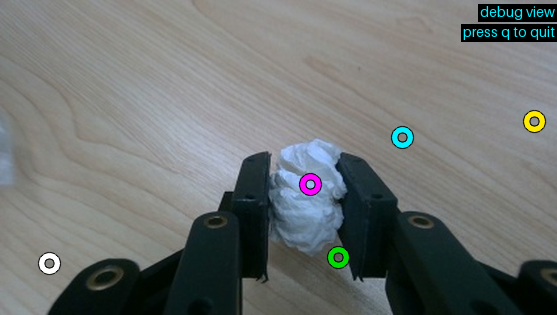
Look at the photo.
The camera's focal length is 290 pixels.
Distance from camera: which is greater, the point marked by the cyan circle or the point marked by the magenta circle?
point marked by the cyan circle

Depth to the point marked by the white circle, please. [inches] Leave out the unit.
4.8

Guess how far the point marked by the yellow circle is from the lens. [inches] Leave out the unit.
5.4

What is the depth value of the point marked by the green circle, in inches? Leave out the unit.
4.6

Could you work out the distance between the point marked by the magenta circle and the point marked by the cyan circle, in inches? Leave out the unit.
2.9

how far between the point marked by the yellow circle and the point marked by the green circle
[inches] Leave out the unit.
4.7

